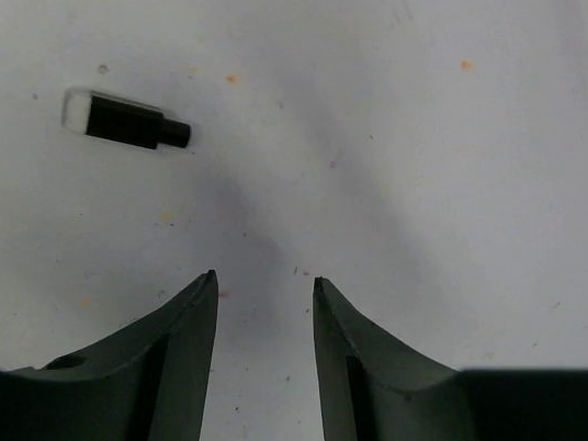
- camera-to-spot at (x=292, y=6) distance: 15.7 cm
- camera-to-spot at (x=270, y=77) distance: 16.4 cm
- camera-to-spot at (x=47, y=279) distance: 16.0 cm
- camera-to-spot at (x=206, y=199) distance: 17.4 cm
- camera-to-spot at (x=393, y=260) distance: 23.1 cm
- camera-to-spot at (x=262, y=304) distance: 20.7 cm
- direct distance the spot at (x=393, y=260)–the spot at (x=292, y=6): 13.4 cm
- estimated depth of the spot at (x=58, y=198): 15.0 cm
